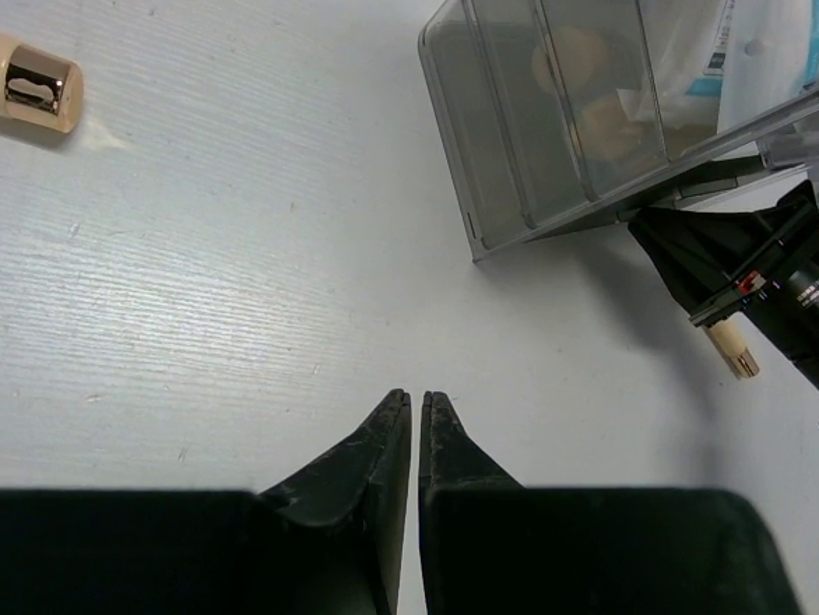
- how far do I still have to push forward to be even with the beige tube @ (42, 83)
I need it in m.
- Roughly 0.158 m.
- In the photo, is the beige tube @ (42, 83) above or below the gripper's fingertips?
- Above.
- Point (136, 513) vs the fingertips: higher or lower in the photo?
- Lower.
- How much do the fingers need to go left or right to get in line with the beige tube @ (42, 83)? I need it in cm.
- 17.1 cm to the left.
